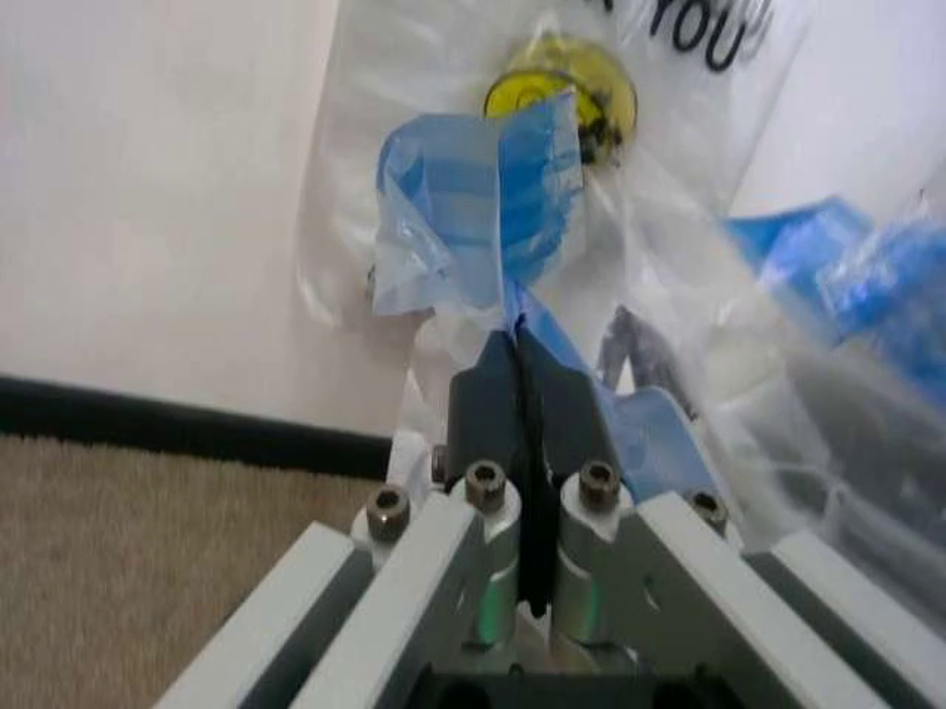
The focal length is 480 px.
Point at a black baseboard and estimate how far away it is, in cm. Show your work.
Position in the image: (77, 414)
Opposite edges: (190, 453), (195, 408)
Size in pixels = √((195 - 190)² + (453 - 408)²) = 45 px
True size ≈ 4.2 cm
Depth = focal length · true size / size in pixels = 480 · 4.2 / 45 = 44.8 cm
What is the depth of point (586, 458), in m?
0.09
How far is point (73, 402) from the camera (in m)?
0.42
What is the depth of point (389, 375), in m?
0.50
